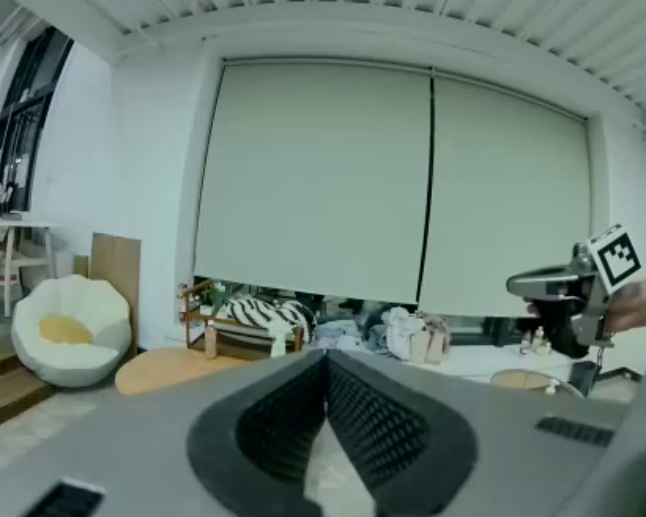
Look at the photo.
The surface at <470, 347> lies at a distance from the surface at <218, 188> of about 99 in.
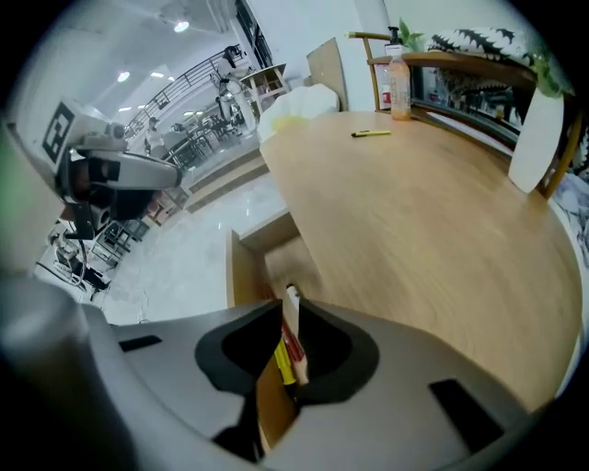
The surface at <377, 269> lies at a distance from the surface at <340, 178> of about 6 in.
